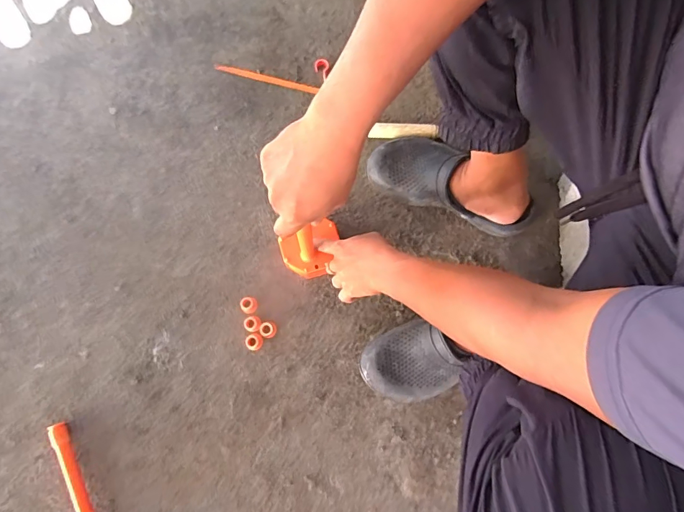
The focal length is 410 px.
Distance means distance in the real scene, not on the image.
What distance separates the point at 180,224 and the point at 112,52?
1.221 feet

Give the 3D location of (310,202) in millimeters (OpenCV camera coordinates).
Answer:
(-30, -50, 383)

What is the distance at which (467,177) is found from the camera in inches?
24.83

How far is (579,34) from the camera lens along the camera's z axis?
37.1cm

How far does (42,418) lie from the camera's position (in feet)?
2.20

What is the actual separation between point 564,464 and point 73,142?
0.88 meters

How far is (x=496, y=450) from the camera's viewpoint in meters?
0.30

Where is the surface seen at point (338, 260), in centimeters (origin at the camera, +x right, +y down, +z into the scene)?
(-0.5, 0.7, 58.3)

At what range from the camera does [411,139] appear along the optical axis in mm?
730

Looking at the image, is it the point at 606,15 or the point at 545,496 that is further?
the point at 606,15

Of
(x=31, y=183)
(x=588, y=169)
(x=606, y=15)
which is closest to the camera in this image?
(x=606, y=15)

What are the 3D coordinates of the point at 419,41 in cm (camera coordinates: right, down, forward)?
(5.8, -15.9, 30.7)

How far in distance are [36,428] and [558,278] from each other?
899 mm

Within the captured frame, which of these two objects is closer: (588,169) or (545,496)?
(545,496)

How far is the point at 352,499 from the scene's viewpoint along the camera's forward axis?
657 millimetres

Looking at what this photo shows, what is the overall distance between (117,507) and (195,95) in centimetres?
70.8

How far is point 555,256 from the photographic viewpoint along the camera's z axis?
2.393 ft

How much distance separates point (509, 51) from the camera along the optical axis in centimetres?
41.7

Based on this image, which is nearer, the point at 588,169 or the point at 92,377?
the point at 588,169

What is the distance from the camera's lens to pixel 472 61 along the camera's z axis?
1.432ft

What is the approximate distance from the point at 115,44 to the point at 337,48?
1.396 feet

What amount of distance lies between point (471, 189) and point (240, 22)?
1.799 ft

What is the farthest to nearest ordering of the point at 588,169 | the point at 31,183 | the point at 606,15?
1. the point at 31,183
2. the point at 588,169
3. the point at 606,15
